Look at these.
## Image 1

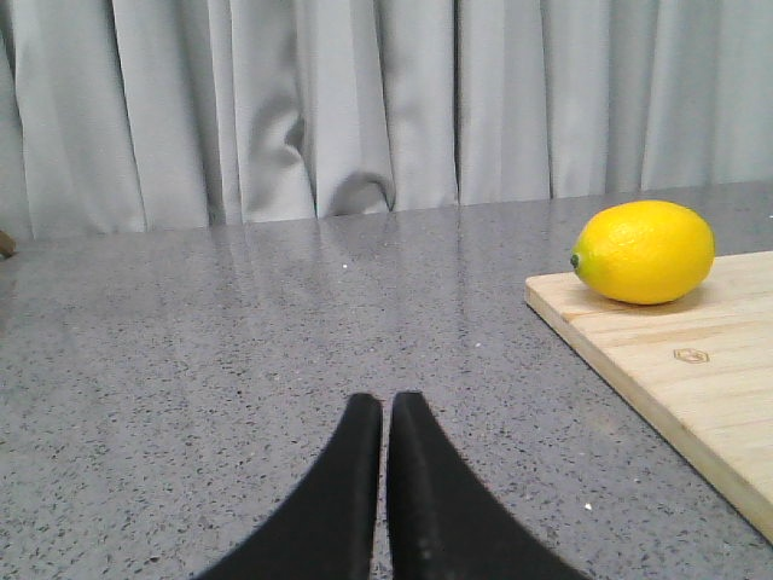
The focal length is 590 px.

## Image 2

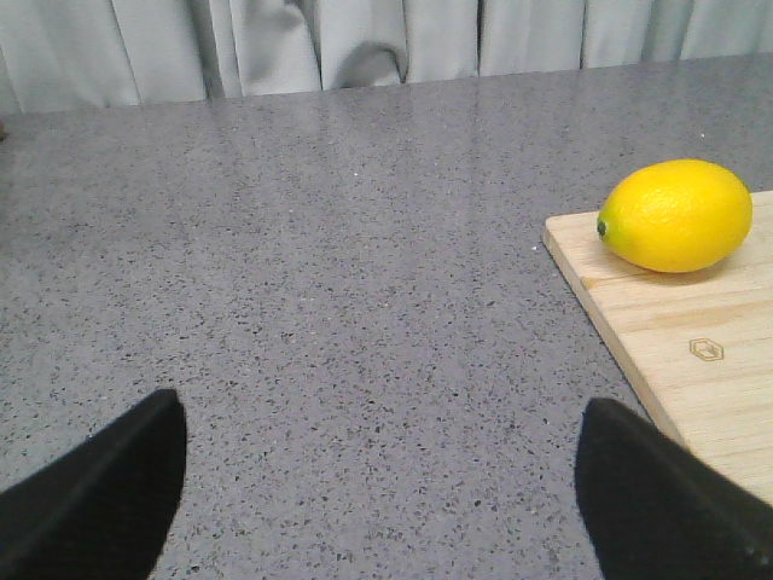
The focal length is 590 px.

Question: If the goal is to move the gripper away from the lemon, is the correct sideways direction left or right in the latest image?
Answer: left

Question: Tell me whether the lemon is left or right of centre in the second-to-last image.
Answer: right

